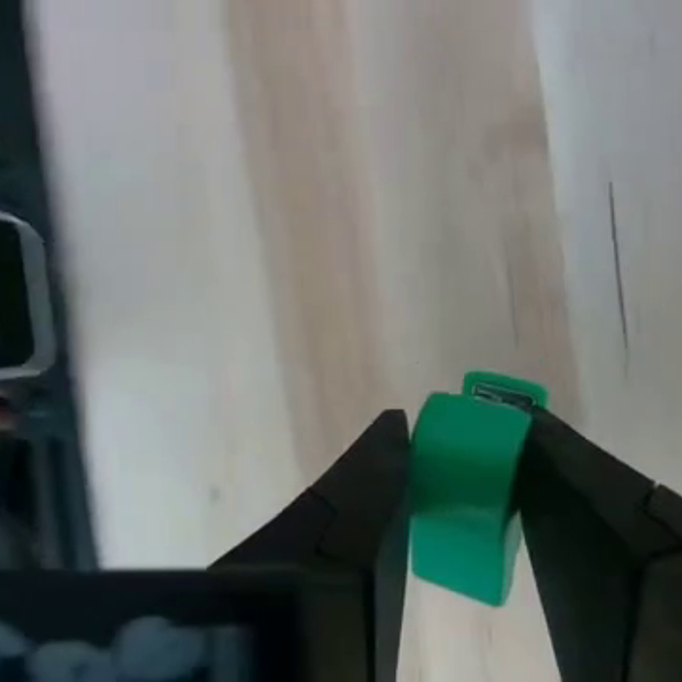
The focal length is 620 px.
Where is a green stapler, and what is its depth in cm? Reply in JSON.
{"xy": [468, 487], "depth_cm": 9.5}
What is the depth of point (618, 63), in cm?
13.3
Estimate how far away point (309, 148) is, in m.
0.155
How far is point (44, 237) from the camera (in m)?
0.177
